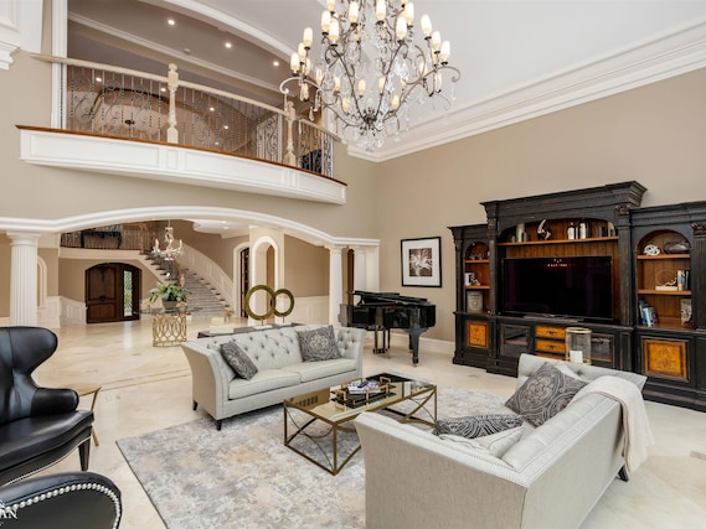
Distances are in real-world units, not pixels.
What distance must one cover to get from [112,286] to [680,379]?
14.2 metres

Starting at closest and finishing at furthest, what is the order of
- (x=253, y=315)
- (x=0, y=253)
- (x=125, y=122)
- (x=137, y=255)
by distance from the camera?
(x=253, y=315)
(x=0, y=253)
(x=125, y=122)
(x=137, y=255)

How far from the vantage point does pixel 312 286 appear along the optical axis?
33.1ft

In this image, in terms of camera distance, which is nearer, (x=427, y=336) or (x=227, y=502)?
(x=227, y=502)

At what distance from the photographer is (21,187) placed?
438 centimetres

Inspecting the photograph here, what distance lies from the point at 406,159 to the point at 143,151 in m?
4.78

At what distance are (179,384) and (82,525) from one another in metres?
4.47

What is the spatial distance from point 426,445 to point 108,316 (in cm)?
1343

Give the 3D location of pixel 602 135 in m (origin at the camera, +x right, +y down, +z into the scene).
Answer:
(3.40, -1.77, 5.42)

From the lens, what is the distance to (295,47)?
25.3 ft

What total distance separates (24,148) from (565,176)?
23.2 feet

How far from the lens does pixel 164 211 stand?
214 inches

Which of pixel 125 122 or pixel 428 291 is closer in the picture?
pixel 428 291

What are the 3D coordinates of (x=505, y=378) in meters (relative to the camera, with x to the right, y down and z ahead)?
(2.17, 1.64, 5.62)

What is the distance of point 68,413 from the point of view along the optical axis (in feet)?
9.03

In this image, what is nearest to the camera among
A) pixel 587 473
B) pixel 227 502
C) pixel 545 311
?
pixel 587 473

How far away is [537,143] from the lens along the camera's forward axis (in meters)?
6.01

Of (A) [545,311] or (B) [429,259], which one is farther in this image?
(B) [429,259]

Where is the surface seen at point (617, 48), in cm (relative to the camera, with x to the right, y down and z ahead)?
(339, -278, 511)

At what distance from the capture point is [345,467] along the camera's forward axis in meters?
3.00

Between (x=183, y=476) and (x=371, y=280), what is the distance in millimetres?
5819

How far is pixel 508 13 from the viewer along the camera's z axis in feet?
18.0

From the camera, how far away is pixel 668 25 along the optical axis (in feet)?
15.6
